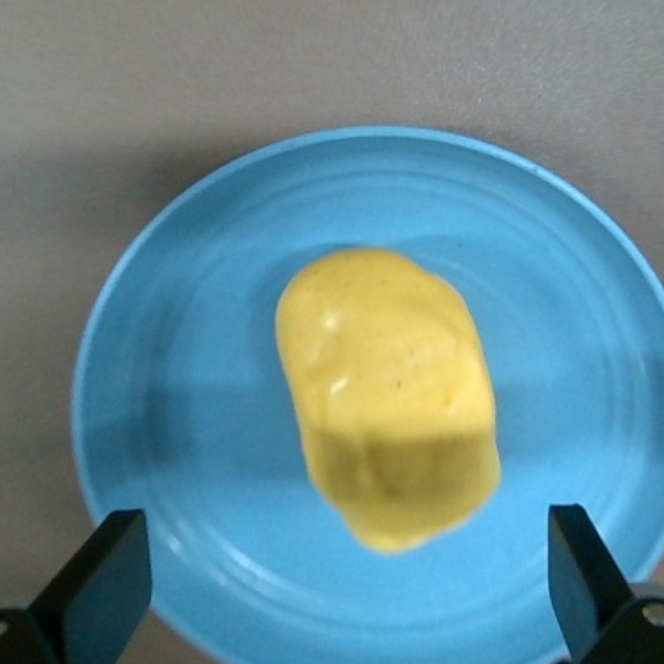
**A hand reaching in from which edge of the photo is more likely to knock the plate at x=185, y=422, left or right?**
left

**To tow the plate at x=185, y=422 closer to the centre of the photo, which side of it should the rope be tied to, left or right?**
right

